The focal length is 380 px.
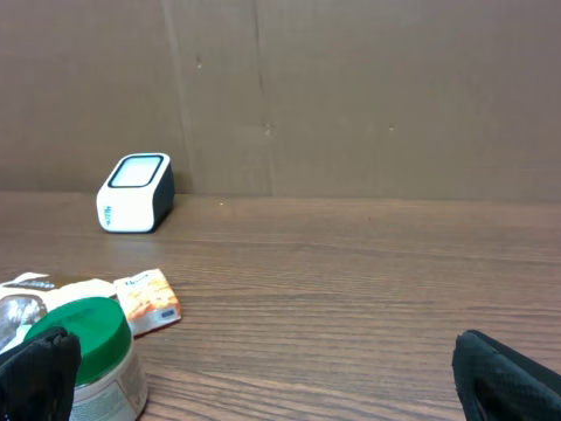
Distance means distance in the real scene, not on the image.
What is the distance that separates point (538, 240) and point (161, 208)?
0.52m

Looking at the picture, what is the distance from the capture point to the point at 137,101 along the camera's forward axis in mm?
649

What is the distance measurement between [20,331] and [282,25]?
49.5 cm

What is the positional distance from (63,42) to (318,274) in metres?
0.58

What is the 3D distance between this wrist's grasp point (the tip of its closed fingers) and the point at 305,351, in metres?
0.26

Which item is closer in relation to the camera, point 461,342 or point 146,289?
point 461,342

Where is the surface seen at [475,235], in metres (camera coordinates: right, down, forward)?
(0.252, 0.033, 0.494)

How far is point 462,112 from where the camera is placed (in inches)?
21.37

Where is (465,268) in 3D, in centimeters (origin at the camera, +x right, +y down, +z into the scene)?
(21.0, 6.6, 43.2)

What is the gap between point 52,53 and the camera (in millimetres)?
648

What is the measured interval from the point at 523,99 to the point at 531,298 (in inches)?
11.41

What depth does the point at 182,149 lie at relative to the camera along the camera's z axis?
0.67 m

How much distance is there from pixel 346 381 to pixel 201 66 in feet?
1.64

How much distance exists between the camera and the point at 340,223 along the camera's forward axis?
0.55 m

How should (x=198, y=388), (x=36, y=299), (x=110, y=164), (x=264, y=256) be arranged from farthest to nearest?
(x=110, y=164)
(x=264, y=256)
(x=36, y=299)
(x=198, y=388)

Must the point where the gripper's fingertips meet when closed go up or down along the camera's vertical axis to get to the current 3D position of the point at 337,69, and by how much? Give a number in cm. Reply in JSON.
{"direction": "up", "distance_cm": 24.0}

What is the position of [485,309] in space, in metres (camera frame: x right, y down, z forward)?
(0.199, 0.096, 0.370)

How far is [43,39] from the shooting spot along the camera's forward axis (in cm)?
64.0

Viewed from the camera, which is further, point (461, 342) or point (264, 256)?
point (264, 256)

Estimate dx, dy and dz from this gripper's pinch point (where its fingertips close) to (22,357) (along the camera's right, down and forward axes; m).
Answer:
(-0.050, -0.005, -0.020)

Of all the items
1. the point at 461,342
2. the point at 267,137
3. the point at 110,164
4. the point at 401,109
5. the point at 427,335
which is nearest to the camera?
the point at 461,342

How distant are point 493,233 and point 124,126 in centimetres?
61.5

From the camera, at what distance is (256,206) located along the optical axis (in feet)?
2.05

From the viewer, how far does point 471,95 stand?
0.53 m

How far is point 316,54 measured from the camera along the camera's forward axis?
0.55 m

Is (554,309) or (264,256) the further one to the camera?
(264,256)

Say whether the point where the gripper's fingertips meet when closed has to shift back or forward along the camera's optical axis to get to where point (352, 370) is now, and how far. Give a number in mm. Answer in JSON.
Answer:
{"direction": "forward", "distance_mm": 220}
